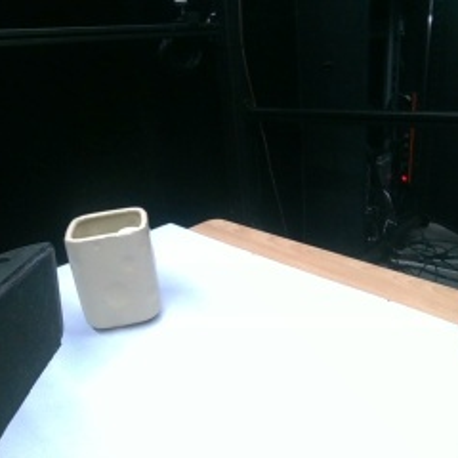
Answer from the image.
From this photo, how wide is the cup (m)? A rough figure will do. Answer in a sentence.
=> To fit around the cup, the fingers should spread 0.08 m.
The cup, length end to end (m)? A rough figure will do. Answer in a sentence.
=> Physically, the cup is about 0.13 m in length.
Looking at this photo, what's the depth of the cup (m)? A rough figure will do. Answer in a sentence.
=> The cup sits 0.41 m from the camera.
